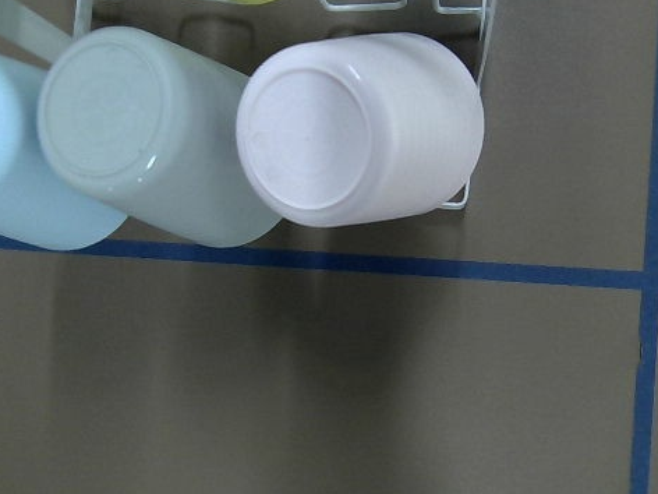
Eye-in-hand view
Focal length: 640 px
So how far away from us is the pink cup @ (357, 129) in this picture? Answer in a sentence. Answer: In this image, the depth of the pink cup @ (357, 129) is roughly 19.8 centimeters.
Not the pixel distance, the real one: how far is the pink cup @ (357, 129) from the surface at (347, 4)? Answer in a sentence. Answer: Taking depth into account, the pink cup @ (357, 129) and the surface at (347, 4) are 19.8 centimeters apart.
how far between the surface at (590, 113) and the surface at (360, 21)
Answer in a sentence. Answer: The segment joining the surface at (590, 113) and the surface at (360, 21) has a length of 13.7 centimeters.
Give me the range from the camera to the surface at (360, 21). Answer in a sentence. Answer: The distance between the lens and the surface at (360, 21) is 36.6 centimeters.
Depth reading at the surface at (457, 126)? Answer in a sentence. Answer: The range from the camera to the surface at (457, 126) is 23.5 centimeters.
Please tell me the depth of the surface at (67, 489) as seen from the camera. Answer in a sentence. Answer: The distance from the camera to the surface at (67, 489) is 37.7 centimeters.
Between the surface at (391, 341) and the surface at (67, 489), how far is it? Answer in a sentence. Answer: From the surface at (67, 489) to the surface at (391, 341) it is 20.6 centimeters.
